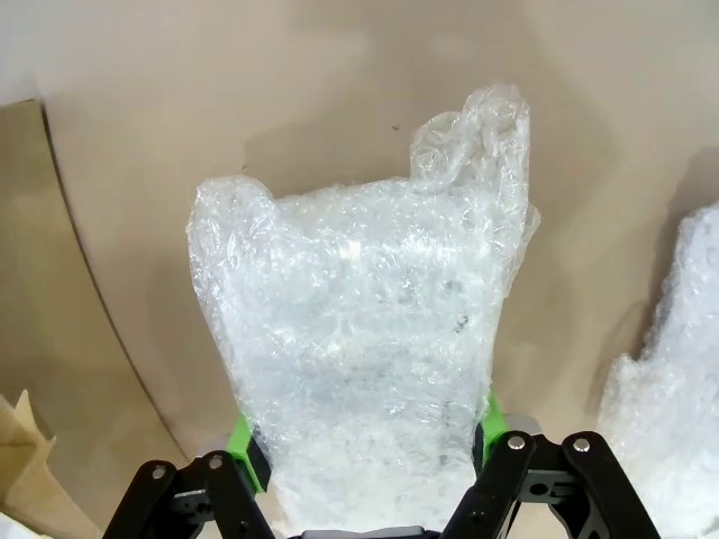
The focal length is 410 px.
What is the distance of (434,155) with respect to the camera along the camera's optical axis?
95 millimetres

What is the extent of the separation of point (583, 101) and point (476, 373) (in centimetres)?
10.2

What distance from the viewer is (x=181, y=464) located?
0.223 m

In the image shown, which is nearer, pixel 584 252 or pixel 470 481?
pixel 470 481

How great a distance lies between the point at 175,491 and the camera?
0.087 m

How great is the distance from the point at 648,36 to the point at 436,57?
0.085m

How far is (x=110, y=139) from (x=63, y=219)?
4.8 centimetres

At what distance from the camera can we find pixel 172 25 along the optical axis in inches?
4.68

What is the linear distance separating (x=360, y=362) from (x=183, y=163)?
0.104 metres

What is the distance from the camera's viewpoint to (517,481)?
0.083 meters

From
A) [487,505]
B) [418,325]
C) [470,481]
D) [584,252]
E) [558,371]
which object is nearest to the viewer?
[487,505]

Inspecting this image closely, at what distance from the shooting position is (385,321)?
10.0 centimetres

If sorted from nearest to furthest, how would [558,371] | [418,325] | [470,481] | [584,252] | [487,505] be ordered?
[487,505]
[418,325]
[470,481]
[584,252]
[558,371]

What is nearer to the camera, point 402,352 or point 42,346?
point 402,352

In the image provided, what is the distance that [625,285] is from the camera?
153mm

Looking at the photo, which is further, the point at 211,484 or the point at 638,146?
the point at 638,146

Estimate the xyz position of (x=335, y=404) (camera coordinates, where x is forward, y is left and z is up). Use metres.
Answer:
(0.109, 0.008, -0.036)

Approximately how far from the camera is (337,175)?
5.62 inches

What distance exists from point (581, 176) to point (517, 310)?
0.200ft

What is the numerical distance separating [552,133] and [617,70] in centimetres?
3.8

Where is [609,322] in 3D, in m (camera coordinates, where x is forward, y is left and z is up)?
(0.162, -0.112, -0.021)

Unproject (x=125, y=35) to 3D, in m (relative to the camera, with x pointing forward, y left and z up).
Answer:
(0.120, 0.093, 0.094)

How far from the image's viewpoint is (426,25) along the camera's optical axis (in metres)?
0.116
